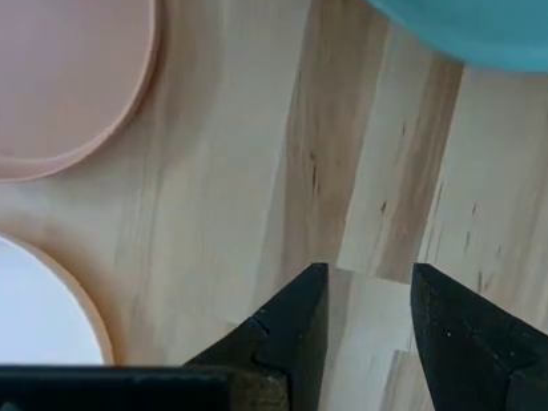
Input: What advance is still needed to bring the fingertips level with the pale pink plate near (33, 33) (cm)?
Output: 16.8
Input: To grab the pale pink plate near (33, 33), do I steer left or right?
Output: left
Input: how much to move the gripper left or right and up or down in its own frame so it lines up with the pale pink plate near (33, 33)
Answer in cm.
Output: left: 18.5, up: 6.6
